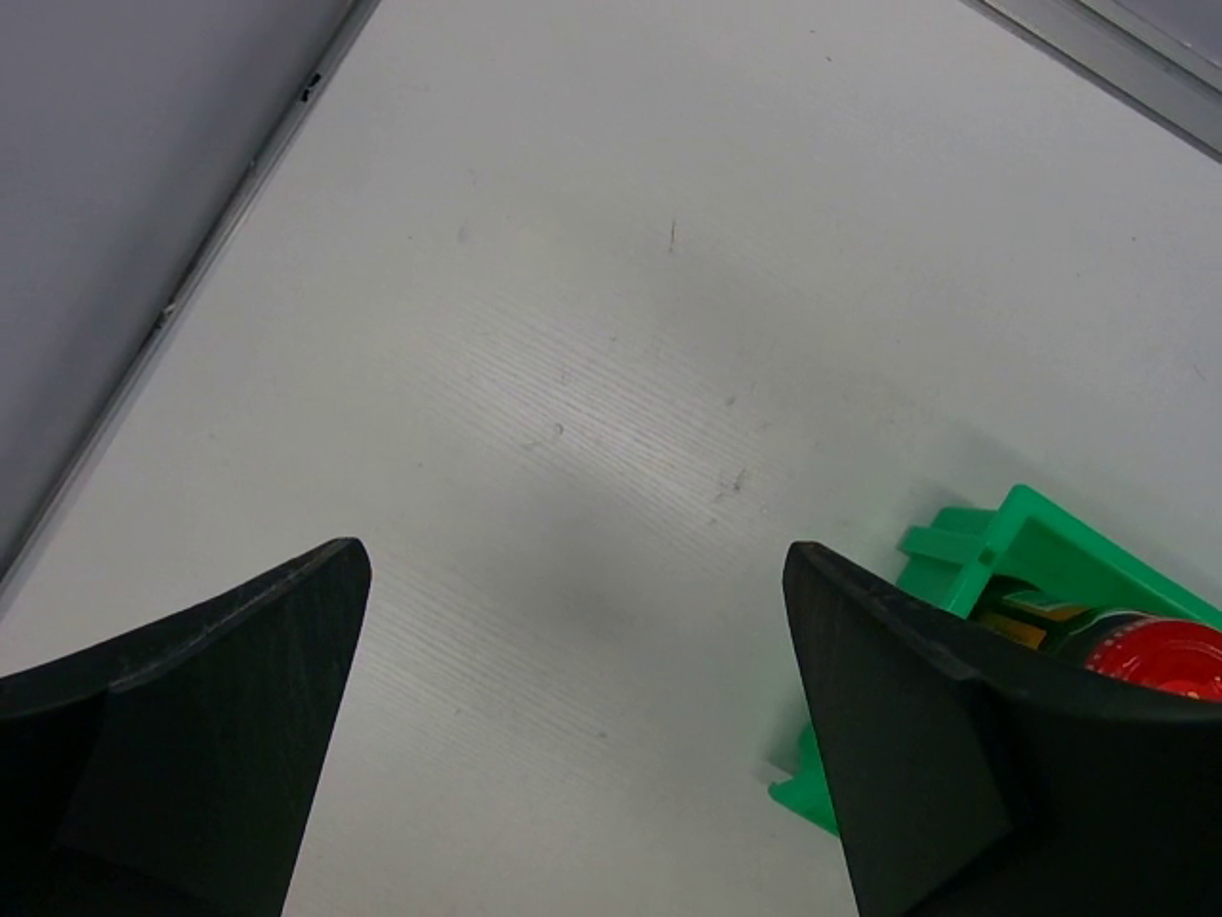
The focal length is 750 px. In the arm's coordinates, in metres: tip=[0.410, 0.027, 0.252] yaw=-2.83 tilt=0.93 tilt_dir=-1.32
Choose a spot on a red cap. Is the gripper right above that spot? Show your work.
Red cap: at (1165, 654)
Going straight down, the gripper lands at: (561, 523)
Gap right in the image ≈ 0.202 m
Gap up in the image ≈ -0.041 m
Image right, in the arm's axes = (cos(yaw), sin(yaw)) = (cos(-2.83), sin(-2.83)) = (-0.952, -0.307)
Image up, in the arm's axes = (-sin(yaw), cos(yaw)) = (0.307, -0.952)
Move = gap right · image right + gap up · image up = 0.202 · (-0.952, -0.307) + (-0.041) · (0.307, -0.952) = (-0.205, -0.023) m
New position = tip + move = (0.410, 0.027) + (-0.205, -0.023) = (0.205, 0.004) m
Length of the move = √((-0.205)² + (-0.023)²) = 0.206 m
Lined up (within 0.02 m)? 0.206 ≥ 0.02, so no
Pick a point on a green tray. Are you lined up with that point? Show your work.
Green tray: at (1028, 539)
Going straight down, the gripper lands at: (561, 523)
Gap right in the image ≈ 0.200 m
Gap up in the image ≈ -0.006 m
Image right, in the arm's axes = (cos(yaw), sin(yaw)) = (cos(-2.83), sin(-2.83)) = (-0.952, -0.307)
Image up, in the arm's axes = (-sin(yaw), cos(yaw)) = (0.307, -0.952)
Move = gap right · image right + gap up · image up = 0.200 · (-0.952, -0.307) + (-0.006) · (0.307, -0.952) = (-0.192, -0.056) m
New position = tip + move = (0.410, 0.027) + (-0.192, -0.056) = (0.218, -0.029) m
Length of the move = √((-0.192)² + (-0.056)²) = 0.200 m
Lined up (within 0.02 m)? 0.200 ≥ 0.02, so no
